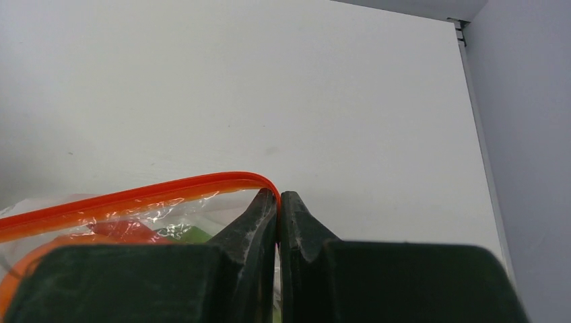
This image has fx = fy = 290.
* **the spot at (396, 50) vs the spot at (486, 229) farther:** the spot at (396, 50)
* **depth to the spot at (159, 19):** 49.4 cm
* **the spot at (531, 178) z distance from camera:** 42.2 cm
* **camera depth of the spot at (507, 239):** 43.6 cm
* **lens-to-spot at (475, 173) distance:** 44.4 cm
